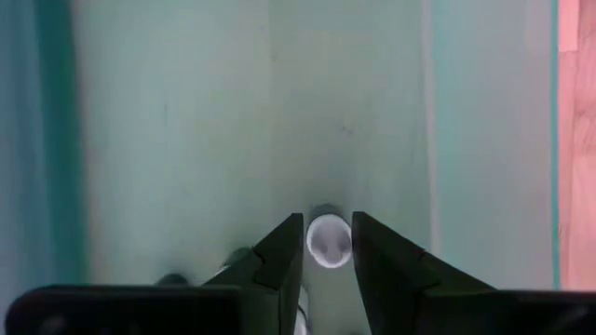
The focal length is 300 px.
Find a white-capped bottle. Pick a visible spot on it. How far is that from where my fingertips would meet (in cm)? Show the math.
Where the fingertips would meet: pixel (328, 223), depth ~ 11.0 cm
White-capped bottle: pixel (328, 239), depth ~ 10.6 cm
Forward = object depth - fingertip depth = 10.6 - 11.0 = -0.4 cm
Right of the fingertips ~ 0.0 cm
Down from the fingertips ~ 0.5 cm
Straight-line distance = sqrt(forward**2 + right**2 + down**2) = sqrt((-0.4)**2 + 0.0**2 + 0.5**2) = 0.6 cm
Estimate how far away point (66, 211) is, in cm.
14.2
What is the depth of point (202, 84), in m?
0.142
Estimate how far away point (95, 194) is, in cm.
14.6
